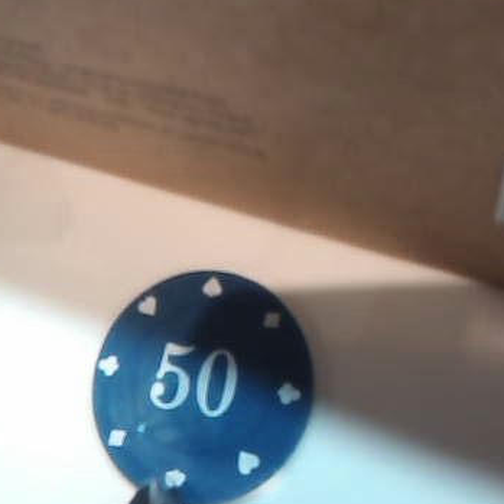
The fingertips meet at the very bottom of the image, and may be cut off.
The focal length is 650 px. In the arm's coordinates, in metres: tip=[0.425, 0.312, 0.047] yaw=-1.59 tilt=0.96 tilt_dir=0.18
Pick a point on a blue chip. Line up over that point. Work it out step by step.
Blue chip: pixel (202, 387)
Spot straight below the gripper: (186, 492)
Gap right in the picture: about 0.003 m
Gap up in the picture: about 0.016 m
Picture right, in the arm's axes = (cos(yaw), sin(yaw)) = (cos(-1.59), sin(-1.59)) = (-0.019, -1.000)
Picture up, in the arm's axes = (-sin(yaw), cos(yaw)) = (1.000, -0.019)
Move = gap right * picture right + gap up * picture up = 0.003 * (-0.019, -1.000) + 0.016 * (1.000, -0.019) = (0.016, -0.003) m
New position = tip + move = (0.425, 0.312) + (0.016, -0.003) = (0.441, 0.309) m
Distance to move = sqrt(0.016^2 + (-0.003)^2) = 0.016 m
Lined up already (within 0.02 m)? 0.016 < 0.02, so yes
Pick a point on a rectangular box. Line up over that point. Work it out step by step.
Rectangular box: pixel (227, 62)
Spot straight below the gripper: (186, 492)
Gap right in the picture: about 0.020 m
Gap up in the picture: about 0.044 m
Picture right, in the arm's axes = (cos(yaw), sin(yaw)) = (cos(-1.59), sin(-1.59)) = (-0.019, -1.000)
Picture up, in the arm's axes = (-sin(yaw), cos(yaw)) = (1.000, -0.019)
Move = gap right * picture right + gap up * picture up = 0.020 * (-0.019, -1.000) + 0.044 * (1.000, -0.019) = (0.044, -0.021) m
New position = tip + move = (0.425, 0.312) + (0.044, -0.021) = (0.469, 0.291) m
Distance to move = sqrt(0.044^2 + (-0.021)^2) = 0.049 m
Lined up already (within 0.02 m)? 0.049 >= 0.02, so no
